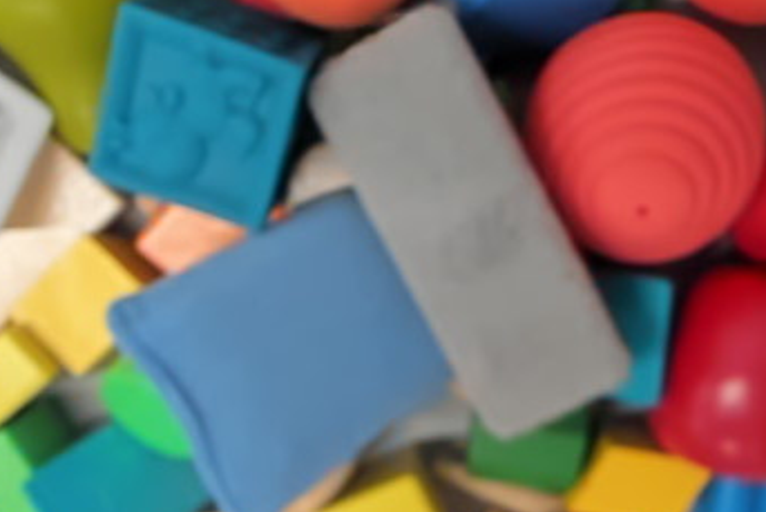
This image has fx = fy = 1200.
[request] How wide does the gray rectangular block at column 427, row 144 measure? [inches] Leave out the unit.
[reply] 2
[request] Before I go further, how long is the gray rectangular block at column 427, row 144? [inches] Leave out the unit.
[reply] 5
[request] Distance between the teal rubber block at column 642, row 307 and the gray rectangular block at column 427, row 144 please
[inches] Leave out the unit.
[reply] 3
